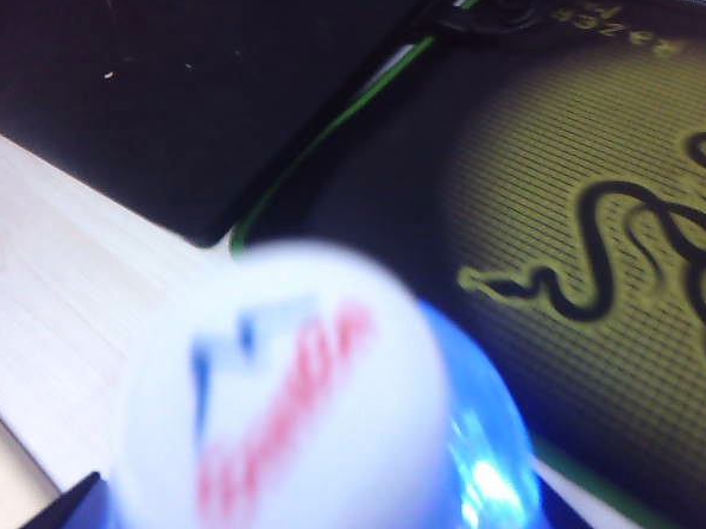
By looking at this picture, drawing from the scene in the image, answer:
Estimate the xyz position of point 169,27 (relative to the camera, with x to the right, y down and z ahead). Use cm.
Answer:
(-8.0, -10.4, 23.9)

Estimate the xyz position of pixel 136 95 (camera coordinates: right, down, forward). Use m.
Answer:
(-0.086, -0.067, 0.218)

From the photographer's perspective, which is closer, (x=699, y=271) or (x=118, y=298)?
(x=699, y=271)

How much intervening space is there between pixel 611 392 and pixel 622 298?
3.4cm

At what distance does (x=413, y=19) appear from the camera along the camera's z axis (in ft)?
0.800

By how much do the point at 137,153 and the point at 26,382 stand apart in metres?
0.115

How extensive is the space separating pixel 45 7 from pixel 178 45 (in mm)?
76

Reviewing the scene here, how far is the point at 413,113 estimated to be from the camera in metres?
0.238

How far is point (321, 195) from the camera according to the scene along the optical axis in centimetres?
21.7

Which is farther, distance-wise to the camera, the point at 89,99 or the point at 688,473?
the point at 89,99

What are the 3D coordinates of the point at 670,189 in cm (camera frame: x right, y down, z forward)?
(12.0, -2.8, 20.3)

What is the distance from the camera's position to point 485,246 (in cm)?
19.5

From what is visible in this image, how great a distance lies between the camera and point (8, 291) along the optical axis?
0.855 ft

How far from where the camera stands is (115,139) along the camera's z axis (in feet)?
0.678

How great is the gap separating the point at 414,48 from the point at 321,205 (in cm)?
9.7

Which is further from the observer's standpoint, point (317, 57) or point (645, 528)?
point (317, 57)

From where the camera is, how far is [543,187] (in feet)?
0.684

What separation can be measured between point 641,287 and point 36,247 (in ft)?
0.887

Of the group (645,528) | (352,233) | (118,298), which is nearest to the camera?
(645,528)

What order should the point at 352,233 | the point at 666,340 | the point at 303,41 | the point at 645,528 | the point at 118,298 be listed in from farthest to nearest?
the point at 118,298, the point at 303,41, the point at 352,233, the point at 666,340, the point at 645,528

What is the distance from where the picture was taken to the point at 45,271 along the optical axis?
265 millimetres

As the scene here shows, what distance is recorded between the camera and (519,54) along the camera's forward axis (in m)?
0.255

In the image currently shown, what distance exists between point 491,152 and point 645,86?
81 millimetres
